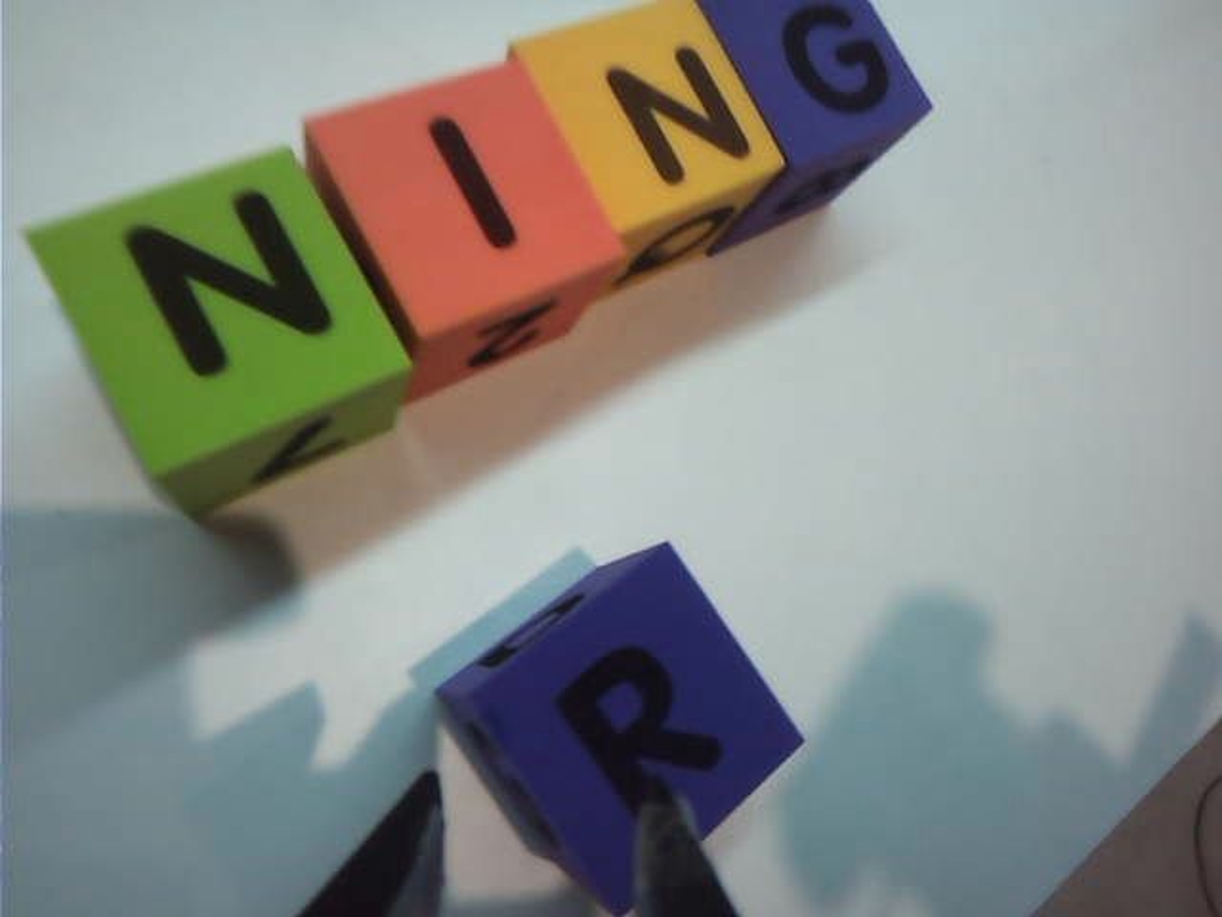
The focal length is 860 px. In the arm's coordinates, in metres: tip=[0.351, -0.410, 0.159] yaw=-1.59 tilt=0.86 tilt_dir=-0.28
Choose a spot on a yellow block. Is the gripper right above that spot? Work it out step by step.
Yellow block: at (646, 96)
Going straight down, the gripper lands at: (438, 772)
Error right in the picture ≈ 0.029 m
Error up in the picture ≈ 0.151 m
Picture right, in the arm's axes = (cos(yaw), sin(yaw)) = (cos(-1.59), sin(-1.59)) = (-0.019, -1.000)
Picture up, in the arm's axes = (-sin(yaw), cos(yaw)) = (1.000, -0.019)
Move = error right × picture right + error up × picture up = 0.029 × (-0.019, -1.000) + 0.151 × (1.000, -0.019) = (0.150, -0.032) m
Goal = tip + move = (0.351, -0.410) + (0.150, -0.032) = (0.501, -0.442) m
Length of the move = √(0.150² + (-0.032)²) = 0.153 m
Lined up (within 0.02 m)? 0.153 ≥ 0.02, so no
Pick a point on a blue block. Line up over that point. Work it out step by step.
Blue block: at (625, 682)
Going straight down, the gripper lands at: (438, 772)
Error right in the picture ≈ 0.030 m
Error up in the picture ≈ 0.018 m
Picture right, in the arm's axes = (cos(yaw), sin(yaw)) = (cos(-1.59), sin(-1.59)) = (-0.019, -1.000)
Picture up, in the arm's axes = (-sin(yaw), cos(yaw)) = (1.000, -0.019)
Move = error right × picture right + error up × picture up = 0.030 × (-0.019, -1.000) + 0.018 × (1.000, -0.019) = (0.017, -0.030) m
Goal = tip + move = (0.351, -0.410) + (0.017, -0.030) = (0.368, -0.440) m
Length of the move = √(0.017² + (-0.030)²) = 0.034 m
Lined up to begin with (within 0.02 m)? 0.034 ≥ 0.02, so no
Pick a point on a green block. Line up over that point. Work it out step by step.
Green block: at (243, 348)
Going straight down, the gripper lands at: (438, 772)
Error right in the picture ≈ -0.047 m
Error up in the picture ≈ 0.074 m
Picture right, in the arm's axes = (cos(yaw), sin(yaw)) = (cos(-1.59), sin(-1.59)) = (-0.019, -1.000)
Picture up, in the arm's axes = (-sin(yaw), cos(yaw)) = (1.000, -0.019)
Move = error right × picture right + error up × picture up = -0.047 × (-0.019, -1.000) + 0.074 × (1.000, -0.019) = (0.075, 0.046) m
Goal = tip + move = (0.351, -0.410) + (0.075, 0.046) = (0.426, -0.364) m
Length of the move = √(0.075² + 0.046²) = 0.088 m
Lined up to begin with (within 0.02 m)? 0.088 ≥ 0.02, so no
